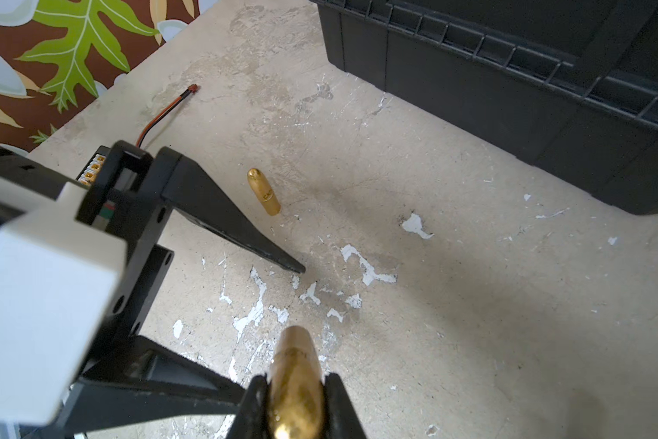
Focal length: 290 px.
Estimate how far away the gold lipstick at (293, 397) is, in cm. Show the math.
Real span: about 1.5 cm
Endpoints: (267, 397), (324, 397)
Span in pixels = 324 - 267 = 57 px
Depth = focal length * real span / span in pixels = 290 * 1.5 / 57 = 7.6 cm
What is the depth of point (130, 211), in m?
0.12
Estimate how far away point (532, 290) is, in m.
0.26
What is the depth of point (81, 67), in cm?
53.5
